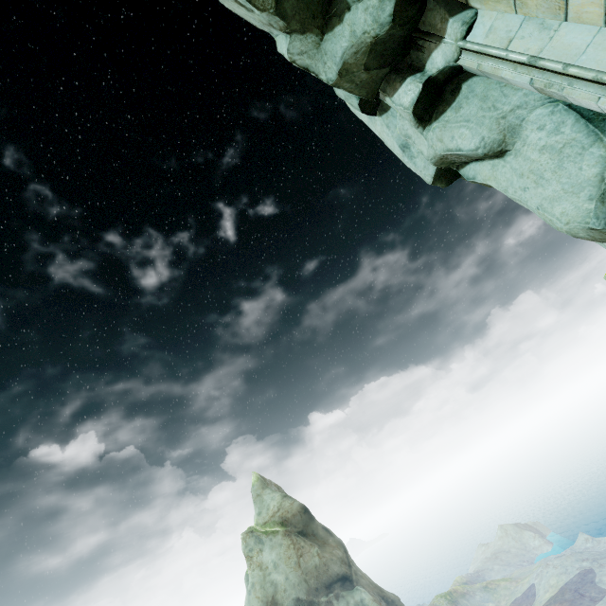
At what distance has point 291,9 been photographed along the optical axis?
5.68 metres

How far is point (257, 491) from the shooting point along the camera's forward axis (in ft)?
139

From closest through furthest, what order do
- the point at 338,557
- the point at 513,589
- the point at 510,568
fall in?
the point at 338,557 → the point at 513,589 → the point at 510,568

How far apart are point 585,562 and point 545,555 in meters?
29.2

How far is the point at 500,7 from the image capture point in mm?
4316

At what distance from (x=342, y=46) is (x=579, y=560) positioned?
71837 mm

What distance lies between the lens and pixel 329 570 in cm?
3397

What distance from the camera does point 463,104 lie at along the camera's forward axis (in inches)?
223

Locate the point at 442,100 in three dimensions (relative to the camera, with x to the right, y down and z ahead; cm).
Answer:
(273, -395, 593)

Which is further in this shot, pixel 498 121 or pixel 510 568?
pixel 510 568

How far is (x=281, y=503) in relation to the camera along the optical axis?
4003cm

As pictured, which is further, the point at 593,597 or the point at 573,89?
the point at 593,597

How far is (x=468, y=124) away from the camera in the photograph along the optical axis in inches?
223

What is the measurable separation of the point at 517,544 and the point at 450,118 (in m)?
101

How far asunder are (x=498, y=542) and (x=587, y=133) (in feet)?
339

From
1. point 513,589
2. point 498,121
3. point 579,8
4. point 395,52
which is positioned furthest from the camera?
point 513,589

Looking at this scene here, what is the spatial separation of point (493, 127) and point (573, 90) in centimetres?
150

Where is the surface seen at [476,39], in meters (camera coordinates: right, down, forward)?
(2.68, -4.07, 4.67)

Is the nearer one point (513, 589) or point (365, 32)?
point (365, 32)

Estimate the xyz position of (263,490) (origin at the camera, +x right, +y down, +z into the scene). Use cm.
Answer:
(-550, 2631, 4241)

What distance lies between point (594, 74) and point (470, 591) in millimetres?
80067

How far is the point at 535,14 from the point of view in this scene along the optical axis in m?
4.02

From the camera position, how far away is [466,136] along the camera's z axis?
577cm
